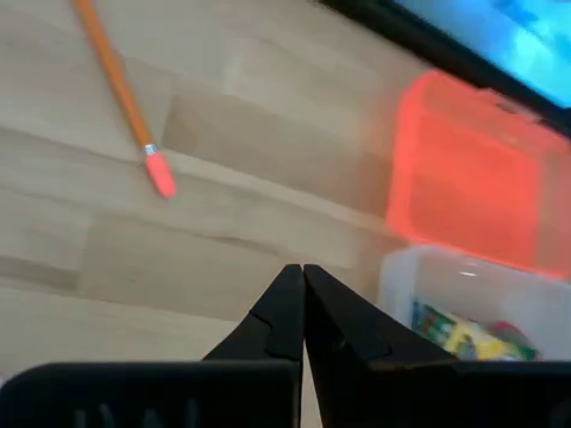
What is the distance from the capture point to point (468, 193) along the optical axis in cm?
35.5

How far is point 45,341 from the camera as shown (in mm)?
192

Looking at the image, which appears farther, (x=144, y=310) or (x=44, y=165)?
(x=144, y=310)

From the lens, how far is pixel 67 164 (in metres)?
0.203

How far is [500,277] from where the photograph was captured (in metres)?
0.360

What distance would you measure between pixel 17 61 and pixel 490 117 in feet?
1.197

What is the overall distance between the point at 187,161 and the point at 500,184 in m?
0.301

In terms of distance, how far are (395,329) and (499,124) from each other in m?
0.359

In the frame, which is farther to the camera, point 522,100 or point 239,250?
point 522,100

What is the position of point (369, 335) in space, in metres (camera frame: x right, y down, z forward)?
(0.014, 0.021, 0.066)

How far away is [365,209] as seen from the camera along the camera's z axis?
0.301 meters

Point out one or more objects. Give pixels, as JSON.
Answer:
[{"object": "box", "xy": [474, 321]}]

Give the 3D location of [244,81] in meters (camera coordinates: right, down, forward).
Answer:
(-0.028, -0.089, 0.258)

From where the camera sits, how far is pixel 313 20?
28.8 cm

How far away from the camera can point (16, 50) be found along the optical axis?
19.4 cm

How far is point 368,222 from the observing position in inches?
11.86

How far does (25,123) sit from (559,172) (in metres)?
0.473

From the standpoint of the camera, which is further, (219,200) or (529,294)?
(529,294)
